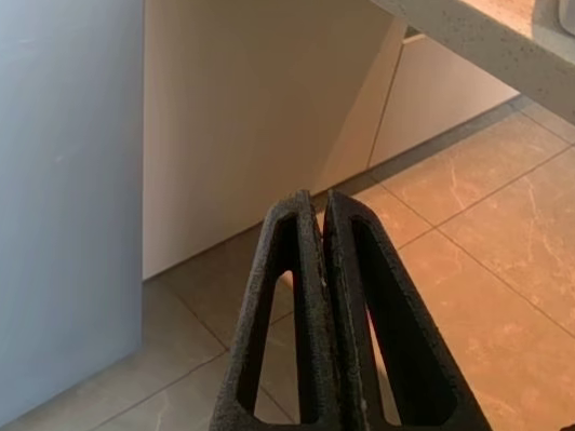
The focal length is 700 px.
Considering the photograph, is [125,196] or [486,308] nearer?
[125,196]

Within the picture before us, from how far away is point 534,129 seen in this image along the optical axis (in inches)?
73.53

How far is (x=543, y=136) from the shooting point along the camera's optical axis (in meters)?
1.850

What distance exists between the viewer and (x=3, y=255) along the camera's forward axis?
83.9 centimetres

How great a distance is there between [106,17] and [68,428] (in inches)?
26.68

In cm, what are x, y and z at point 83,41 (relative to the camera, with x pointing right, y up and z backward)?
(-22.0, 18.8, -74.5)

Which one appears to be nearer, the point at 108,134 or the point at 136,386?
the point at 108,134

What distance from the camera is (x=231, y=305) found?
1283 mm

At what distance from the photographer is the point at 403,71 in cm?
139.2

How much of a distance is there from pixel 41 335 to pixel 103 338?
126 mm

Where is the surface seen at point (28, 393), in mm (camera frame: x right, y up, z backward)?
(-392, -270, -1027)

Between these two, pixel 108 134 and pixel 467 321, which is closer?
pixel 108 134

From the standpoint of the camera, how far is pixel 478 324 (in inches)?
54.96

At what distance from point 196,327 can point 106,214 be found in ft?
1.302

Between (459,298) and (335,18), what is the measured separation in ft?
2.075

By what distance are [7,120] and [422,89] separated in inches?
37.92

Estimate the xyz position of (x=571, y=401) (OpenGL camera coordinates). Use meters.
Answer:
(0.525, -0.345, -1.292)

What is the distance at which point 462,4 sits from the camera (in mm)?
542

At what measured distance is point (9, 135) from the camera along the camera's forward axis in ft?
2.450

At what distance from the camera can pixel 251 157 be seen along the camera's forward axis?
1.205m

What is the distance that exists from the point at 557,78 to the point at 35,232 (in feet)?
2.044
